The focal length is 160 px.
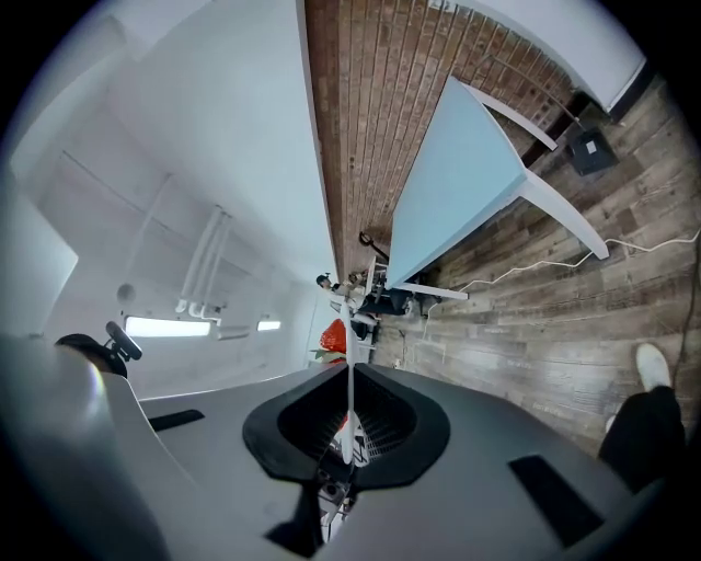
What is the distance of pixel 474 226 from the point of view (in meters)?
0.404

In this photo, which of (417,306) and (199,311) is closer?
(199,311)

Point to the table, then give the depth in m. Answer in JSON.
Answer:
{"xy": [449, 186], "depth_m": 0.501}

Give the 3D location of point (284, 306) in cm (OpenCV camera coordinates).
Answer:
(-201.3, 77.9, 466.3)

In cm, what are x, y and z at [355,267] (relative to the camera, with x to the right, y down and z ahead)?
(6.9, -25.4, 344.0)

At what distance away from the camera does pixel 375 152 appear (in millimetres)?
956

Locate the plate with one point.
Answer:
(351, 378)

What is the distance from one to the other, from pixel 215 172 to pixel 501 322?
8.209 feet

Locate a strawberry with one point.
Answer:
(332, 339)

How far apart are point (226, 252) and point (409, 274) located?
8.619 ft

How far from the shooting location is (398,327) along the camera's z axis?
2943 mm

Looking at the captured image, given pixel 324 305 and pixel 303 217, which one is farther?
pixel 324 305

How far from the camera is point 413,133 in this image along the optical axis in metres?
0.756

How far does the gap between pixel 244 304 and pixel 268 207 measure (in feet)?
6.089

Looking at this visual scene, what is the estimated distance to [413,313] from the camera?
2.388m

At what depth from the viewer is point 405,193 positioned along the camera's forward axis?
3.705 ft

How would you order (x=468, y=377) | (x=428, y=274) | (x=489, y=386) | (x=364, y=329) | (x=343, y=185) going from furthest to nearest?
(x=364, y=329) → (x=428, y=274) → (x=343, y=185) → (x=468, y=377) → (x=489, y=386)

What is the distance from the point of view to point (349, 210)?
5.435 ft

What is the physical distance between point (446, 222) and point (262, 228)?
2177mm

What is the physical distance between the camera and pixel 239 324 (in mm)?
2407
